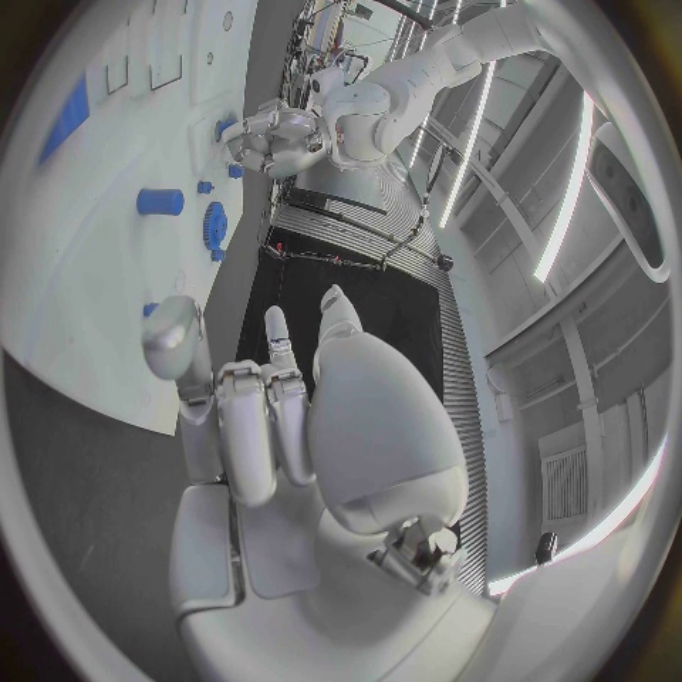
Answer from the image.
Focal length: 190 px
Is pixel (x=189, y=233) farther from the camera than pixel (x=415, y=189), or is it the other way around?
1. pixel (x=189, y=233)
2. pixel (x=415, y=189)
2
Is pixel (x=264, y=186) farther from the camera than pixel (x=414, y=157), or is it the other way around?
1. pixel (x=414, y=157)
2. pixel (x=264, y=186)
1
Is pixel (x=255, y=176) farther from the camera than pixel (x=478, y=222), or is it the other way around?
1. pixel (x=255, y=176)
2. pixel (x=478, y=222)
2
Report the depth value at pixel (x=353, y=277).
1. 2.34 metres
2. 4.83 metres
3. 1.13 metres
4. 0.54 metres
3
distance from pixel (x=255, y=176) to pixel (x=414, y=157)?
1. 4.68 metres
2. 3.08 metres
1
